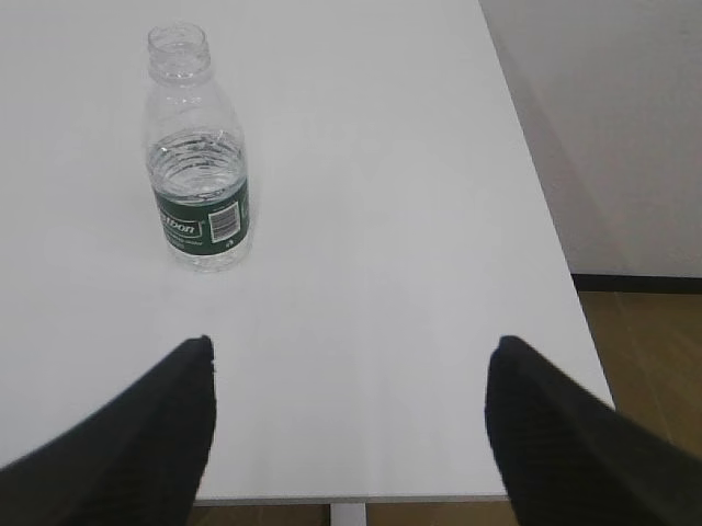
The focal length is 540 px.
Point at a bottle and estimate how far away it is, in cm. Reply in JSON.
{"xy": [199, 153], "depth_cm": 30.9}
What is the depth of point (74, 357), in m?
0.34
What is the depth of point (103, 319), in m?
0.36
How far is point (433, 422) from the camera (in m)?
0.34
